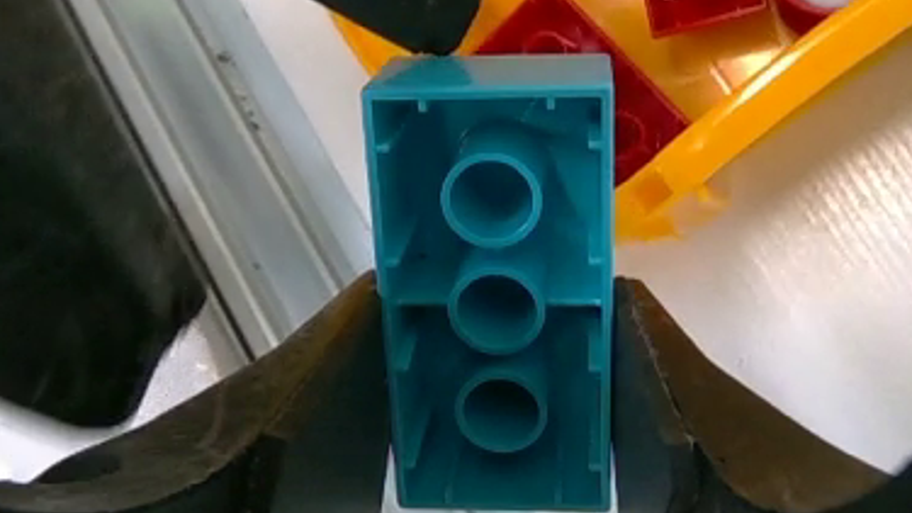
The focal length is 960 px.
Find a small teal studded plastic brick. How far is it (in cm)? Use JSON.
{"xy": [487, 147], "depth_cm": 11.9}
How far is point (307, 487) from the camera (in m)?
0.089
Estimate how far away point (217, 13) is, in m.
0.350
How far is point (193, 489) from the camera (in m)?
0.066
